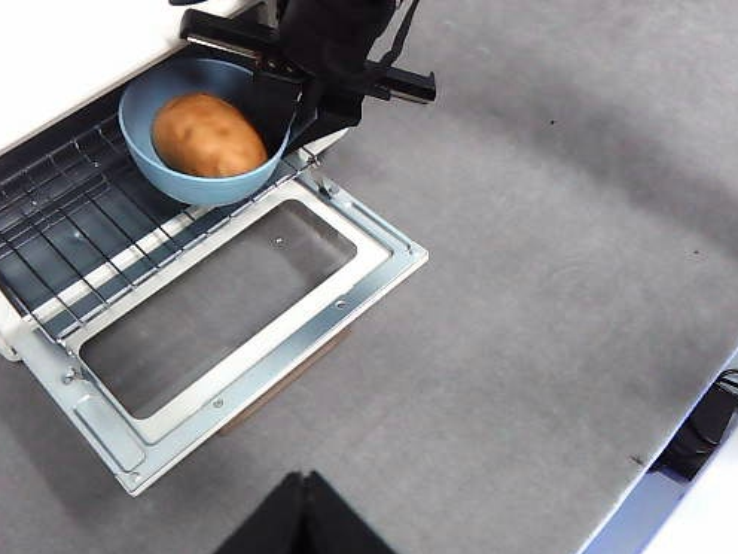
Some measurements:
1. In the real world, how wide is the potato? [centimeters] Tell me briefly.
I'd put it at 7.7 cm.
